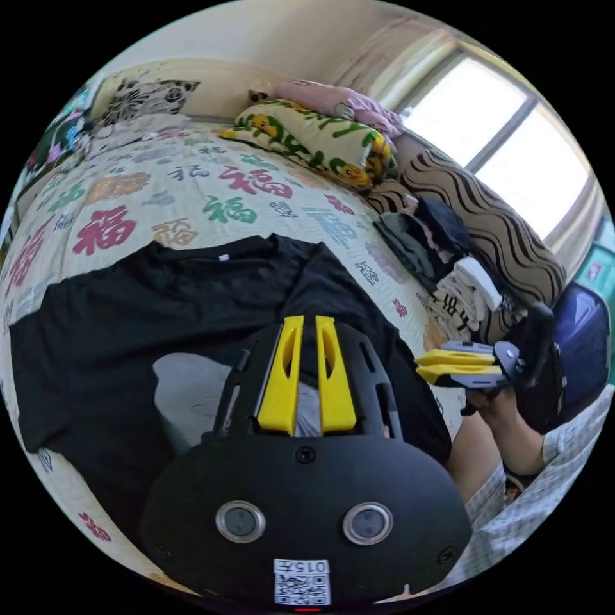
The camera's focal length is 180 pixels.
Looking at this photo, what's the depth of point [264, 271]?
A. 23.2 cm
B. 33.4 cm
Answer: A. 23.2 cm
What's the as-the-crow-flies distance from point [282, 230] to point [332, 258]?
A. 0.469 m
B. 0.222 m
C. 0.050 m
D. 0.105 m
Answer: D. 0.105 m
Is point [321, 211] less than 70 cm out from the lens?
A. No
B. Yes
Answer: B. Yes
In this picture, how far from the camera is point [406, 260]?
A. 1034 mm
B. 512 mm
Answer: B. 512 mm
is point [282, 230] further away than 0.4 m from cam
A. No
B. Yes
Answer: A. No
